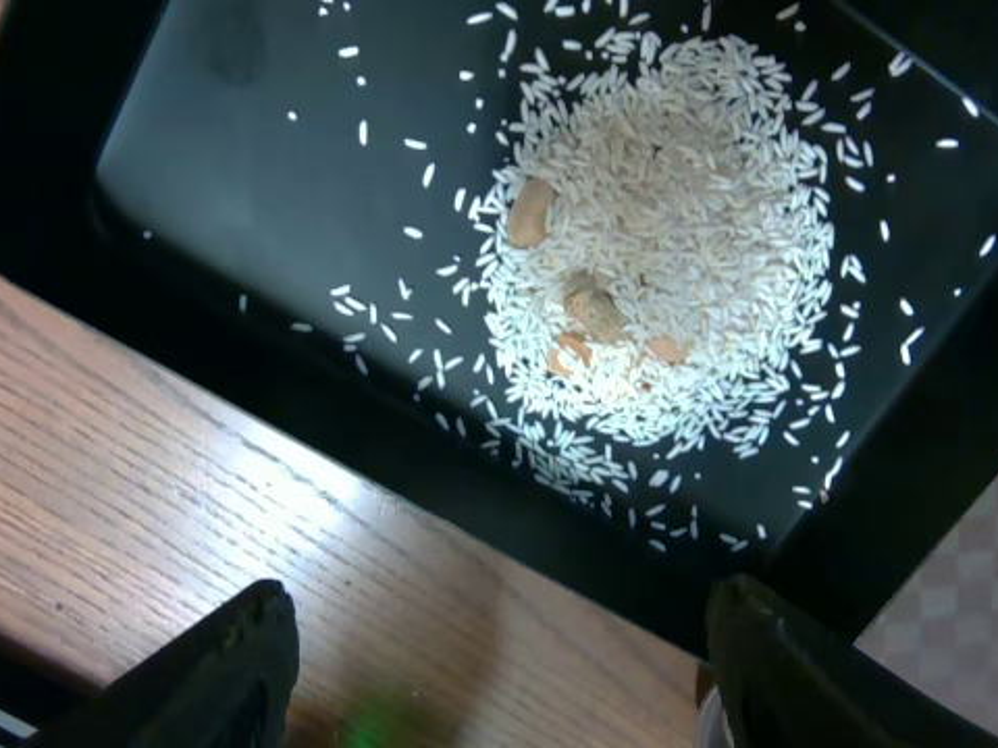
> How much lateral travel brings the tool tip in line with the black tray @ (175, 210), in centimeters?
left by 10cm
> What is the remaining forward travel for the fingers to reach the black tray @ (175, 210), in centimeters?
13cm
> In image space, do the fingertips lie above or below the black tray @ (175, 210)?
below
